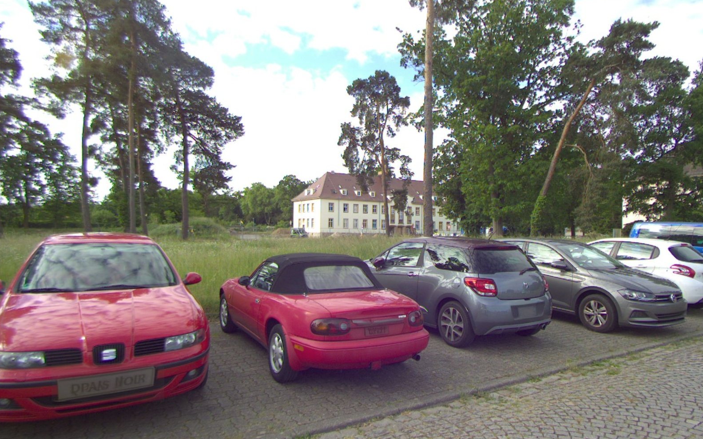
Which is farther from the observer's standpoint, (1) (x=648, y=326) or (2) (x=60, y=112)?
(2) (x=60, y=112)

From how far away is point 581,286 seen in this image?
7312 millimetres

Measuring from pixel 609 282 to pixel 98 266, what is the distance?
7.63m

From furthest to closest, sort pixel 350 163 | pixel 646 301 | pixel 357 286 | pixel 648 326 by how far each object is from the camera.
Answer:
1. pixel 350 163
2. pixel 648 326
3. pixel 646 301
4. pixel 357 286

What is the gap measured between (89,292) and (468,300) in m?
4.32

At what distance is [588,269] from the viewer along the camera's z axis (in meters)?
7.27

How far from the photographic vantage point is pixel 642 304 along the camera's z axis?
6.71 meters

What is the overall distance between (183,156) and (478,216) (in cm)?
4405

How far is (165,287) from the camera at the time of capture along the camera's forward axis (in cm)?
430

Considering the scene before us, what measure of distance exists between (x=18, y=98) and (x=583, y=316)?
5248 centimetres

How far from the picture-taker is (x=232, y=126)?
45.3 m

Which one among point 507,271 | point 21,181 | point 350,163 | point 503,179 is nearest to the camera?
point 507,271

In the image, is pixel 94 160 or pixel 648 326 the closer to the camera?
pixel 648 326

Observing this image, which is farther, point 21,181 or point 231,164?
point 21,181

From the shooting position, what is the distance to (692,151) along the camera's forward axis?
4953cm

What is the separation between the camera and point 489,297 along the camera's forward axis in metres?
5.75

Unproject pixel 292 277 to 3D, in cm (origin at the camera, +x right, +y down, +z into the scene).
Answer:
(-64, 61, 479)

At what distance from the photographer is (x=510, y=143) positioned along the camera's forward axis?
147 ft

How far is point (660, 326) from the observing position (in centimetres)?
725

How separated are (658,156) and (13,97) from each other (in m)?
63.2

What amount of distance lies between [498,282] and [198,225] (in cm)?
6675

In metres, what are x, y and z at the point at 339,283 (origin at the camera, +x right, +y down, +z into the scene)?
(-0.14, 0.75, 5.32)

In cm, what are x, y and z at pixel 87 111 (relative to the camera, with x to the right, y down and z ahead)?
(-2273, -892, 3843)
